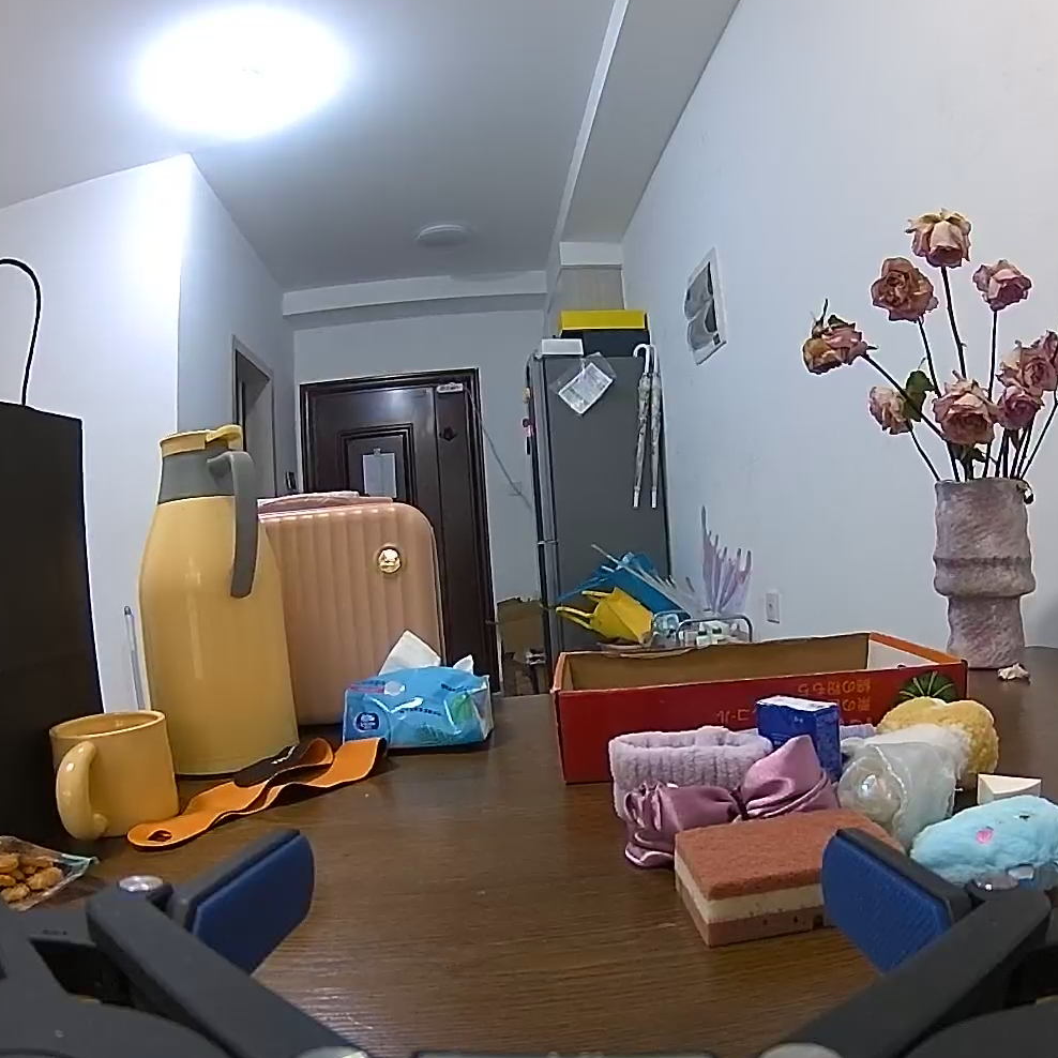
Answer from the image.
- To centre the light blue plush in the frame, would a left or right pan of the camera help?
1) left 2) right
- 2
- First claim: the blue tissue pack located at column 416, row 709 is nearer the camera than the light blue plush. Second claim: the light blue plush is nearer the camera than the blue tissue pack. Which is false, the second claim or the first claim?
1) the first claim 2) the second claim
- 1
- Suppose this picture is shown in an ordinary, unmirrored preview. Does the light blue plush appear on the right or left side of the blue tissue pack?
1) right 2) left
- 1
